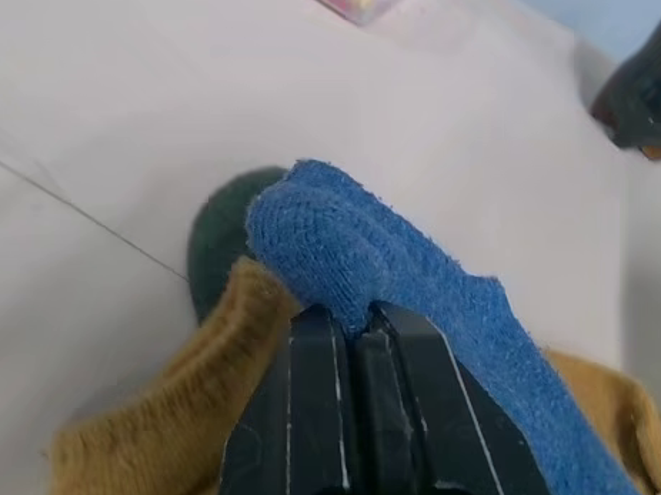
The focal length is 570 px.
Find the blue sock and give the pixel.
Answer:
(441,315)

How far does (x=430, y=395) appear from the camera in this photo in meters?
0.07

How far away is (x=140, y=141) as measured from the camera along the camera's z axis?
0.642 feet

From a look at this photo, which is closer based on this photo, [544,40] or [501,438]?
[501,438]

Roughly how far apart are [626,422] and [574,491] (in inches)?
3.06

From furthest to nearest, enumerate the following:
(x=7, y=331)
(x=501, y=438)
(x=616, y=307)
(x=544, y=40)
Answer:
(x=544, y=40)
(x=616, y=307)
(x=7, y=331)
(x=501, y=438)

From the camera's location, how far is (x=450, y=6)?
0.40m

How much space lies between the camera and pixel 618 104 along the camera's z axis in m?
0.37

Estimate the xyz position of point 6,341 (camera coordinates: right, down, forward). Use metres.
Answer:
(-0.079, 0.023, 0.131)

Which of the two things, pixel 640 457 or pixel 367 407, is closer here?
pixel 367 407

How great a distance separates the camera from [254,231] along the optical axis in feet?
0.32

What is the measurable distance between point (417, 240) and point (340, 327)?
0.06 metres

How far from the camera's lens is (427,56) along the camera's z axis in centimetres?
33.9

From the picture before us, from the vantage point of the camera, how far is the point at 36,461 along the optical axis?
11.4 centimetres

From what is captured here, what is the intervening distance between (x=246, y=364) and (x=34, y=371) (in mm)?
55

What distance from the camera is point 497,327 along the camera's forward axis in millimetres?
146

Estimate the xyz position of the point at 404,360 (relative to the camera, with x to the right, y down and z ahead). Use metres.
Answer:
(0.009, 0.014, 0.071)
